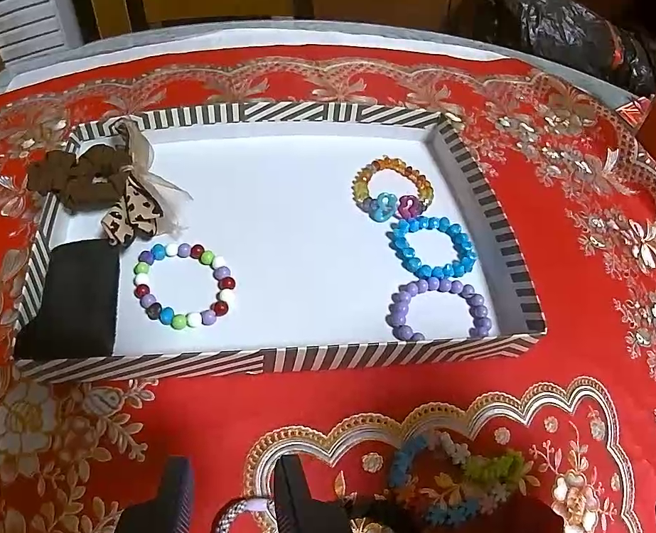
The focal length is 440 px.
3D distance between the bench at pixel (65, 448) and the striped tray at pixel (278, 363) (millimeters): 137
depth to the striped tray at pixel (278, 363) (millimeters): 237
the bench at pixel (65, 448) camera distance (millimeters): 203
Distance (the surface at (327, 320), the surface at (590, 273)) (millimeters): 262
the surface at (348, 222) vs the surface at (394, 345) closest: surface at (394, 345)
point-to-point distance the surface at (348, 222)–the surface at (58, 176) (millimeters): 216
